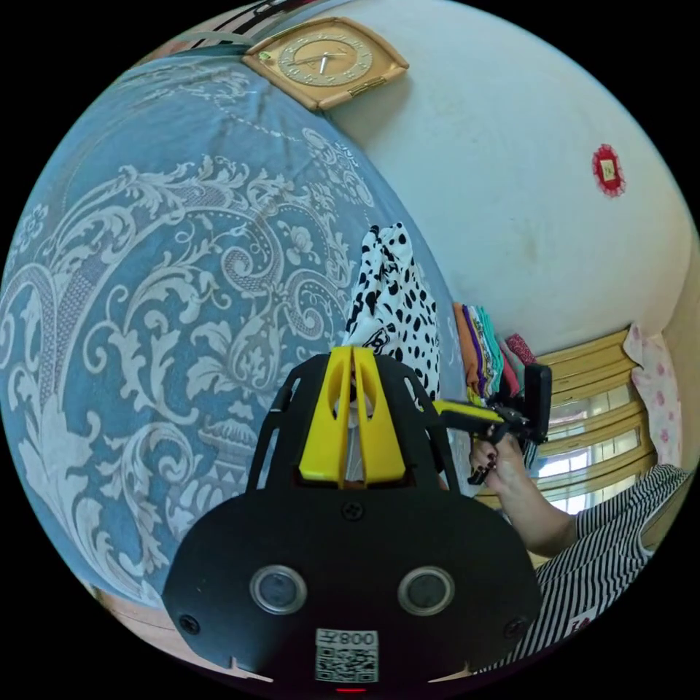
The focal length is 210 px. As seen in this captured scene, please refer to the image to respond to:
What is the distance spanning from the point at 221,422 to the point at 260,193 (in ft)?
0.994

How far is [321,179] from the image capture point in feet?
1.193

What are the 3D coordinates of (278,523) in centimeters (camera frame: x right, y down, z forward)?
(-2.0, 4.6, 4.3)

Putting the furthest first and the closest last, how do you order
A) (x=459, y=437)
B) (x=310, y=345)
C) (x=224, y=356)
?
(x=459, y=437)
(x=310, y=345)
(x=224, y=356)

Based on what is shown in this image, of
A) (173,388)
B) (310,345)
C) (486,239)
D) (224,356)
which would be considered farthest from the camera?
(486,239)

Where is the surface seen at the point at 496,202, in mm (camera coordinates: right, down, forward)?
(806, -848, 766)

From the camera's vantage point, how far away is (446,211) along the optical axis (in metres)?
0.900

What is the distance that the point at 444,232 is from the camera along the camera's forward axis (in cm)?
102.2

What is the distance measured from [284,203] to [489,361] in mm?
1288

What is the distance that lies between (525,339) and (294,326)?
2462mm

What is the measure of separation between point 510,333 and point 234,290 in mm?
2312

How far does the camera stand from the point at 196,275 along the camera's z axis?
15.0 centimetres

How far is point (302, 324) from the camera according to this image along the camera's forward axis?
24.8cm

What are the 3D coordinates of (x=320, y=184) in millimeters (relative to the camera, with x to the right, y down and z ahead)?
(-67, -376, 356)

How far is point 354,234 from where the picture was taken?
41.6 centimetres

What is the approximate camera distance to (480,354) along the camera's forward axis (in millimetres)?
1120

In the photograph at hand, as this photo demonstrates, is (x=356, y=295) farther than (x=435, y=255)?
No

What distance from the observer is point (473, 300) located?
145.9 cm

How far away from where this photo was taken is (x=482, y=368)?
109.4cm

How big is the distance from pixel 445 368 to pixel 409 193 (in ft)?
2.978

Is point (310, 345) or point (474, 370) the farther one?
point (474, 370)

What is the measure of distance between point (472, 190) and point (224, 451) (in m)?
1.361

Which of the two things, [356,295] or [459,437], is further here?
[459,437]
